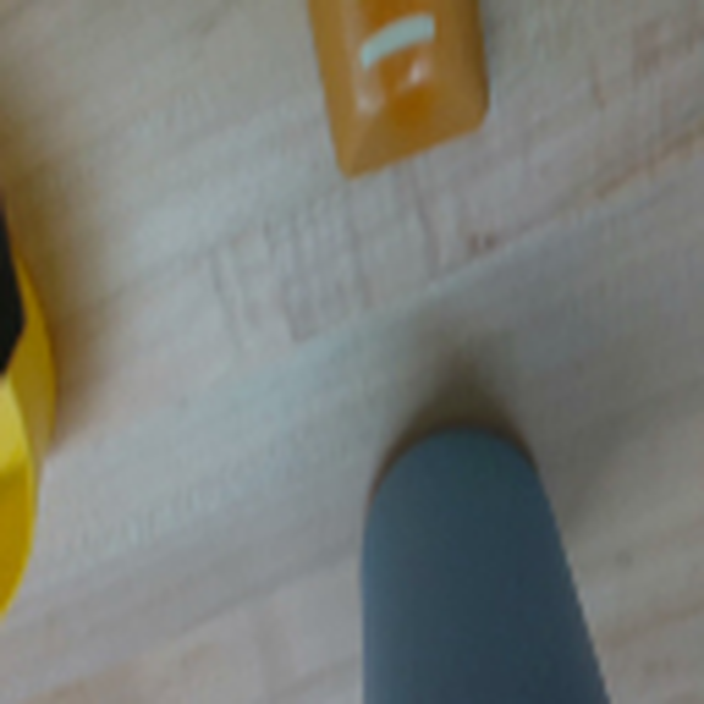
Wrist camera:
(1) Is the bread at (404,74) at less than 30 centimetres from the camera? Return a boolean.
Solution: true
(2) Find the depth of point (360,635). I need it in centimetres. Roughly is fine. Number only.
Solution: 29
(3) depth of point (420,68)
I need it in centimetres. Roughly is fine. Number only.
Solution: 19
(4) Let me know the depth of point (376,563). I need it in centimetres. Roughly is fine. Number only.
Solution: 23
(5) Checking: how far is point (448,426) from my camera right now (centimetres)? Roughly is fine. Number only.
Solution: 26
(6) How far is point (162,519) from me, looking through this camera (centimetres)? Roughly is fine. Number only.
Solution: 27
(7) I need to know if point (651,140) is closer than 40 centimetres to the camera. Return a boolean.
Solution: true
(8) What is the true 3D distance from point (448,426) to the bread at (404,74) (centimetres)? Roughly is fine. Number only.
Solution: 10
